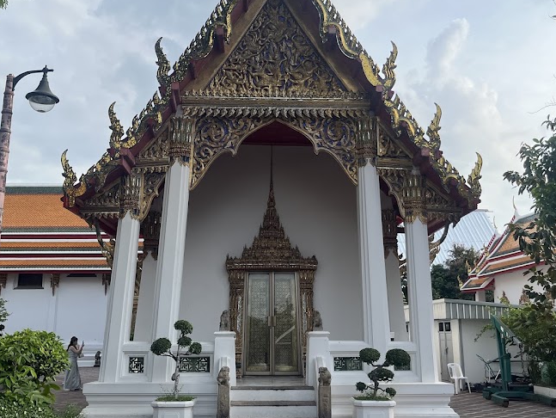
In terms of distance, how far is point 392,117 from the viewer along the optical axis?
27.9 feet

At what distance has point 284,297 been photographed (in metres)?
10.3

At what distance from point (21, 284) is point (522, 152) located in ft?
56.0

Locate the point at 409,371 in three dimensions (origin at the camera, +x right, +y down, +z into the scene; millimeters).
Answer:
(1821, 2234, 8214)

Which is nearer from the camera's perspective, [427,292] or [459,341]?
[427,292]

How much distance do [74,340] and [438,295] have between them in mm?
19804

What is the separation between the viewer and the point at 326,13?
8530 millimetres

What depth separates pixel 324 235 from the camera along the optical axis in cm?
1070

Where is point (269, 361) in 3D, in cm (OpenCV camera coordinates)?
(-15, 257, 995)

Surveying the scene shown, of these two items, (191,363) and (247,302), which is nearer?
(191,363)

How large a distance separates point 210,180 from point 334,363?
14.2ft

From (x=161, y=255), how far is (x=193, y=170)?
1352 mm

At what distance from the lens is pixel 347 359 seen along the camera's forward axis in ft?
26.9

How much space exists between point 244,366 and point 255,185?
325 cm

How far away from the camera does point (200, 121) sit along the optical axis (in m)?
8.73

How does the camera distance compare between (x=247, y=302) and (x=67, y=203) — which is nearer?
(x=67, y=203)

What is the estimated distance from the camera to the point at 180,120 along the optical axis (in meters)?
8.60

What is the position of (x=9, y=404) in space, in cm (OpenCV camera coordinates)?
(-219, 158, 477)

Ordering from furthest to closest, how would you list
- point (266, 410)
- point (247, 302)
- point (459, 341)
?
point (459, 341) > point (247, 302) > point (266, 410)

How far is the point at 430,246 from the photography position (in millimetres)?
9559

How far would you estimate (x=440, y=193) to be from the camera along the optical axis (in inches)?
354

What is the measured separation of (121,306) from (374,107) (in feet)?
15.5

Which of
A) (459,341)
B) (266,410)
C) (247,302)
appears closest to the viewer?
(266,410)
